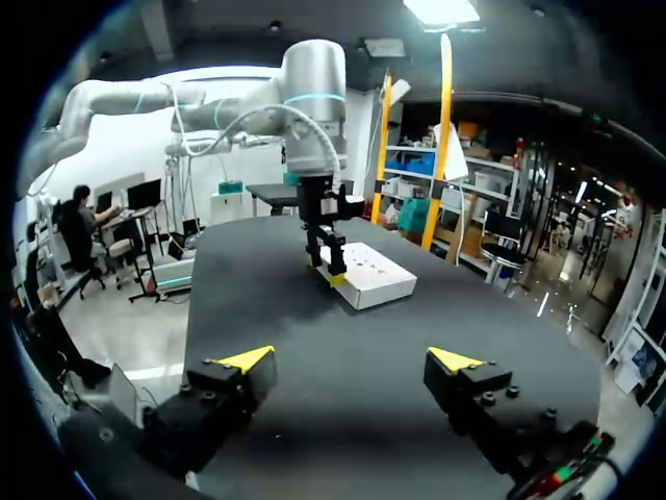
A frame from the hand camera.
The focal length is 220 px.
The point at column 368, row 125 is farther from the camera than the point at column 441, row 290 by 106.2 inches.
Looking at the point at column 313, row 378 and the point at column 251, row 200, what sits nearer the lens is the point at column 313, row 378.
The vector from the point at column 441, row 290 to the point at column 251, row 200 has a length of 119.6 inches.
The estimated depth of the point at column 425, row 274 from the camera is 21.4 inches.
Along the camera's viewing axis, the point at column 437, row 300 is 17.1 inches out.
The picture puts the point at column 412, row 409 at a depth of 8.2 inches.
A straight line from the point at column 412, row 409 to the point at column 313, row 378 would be 5.0 inches long.
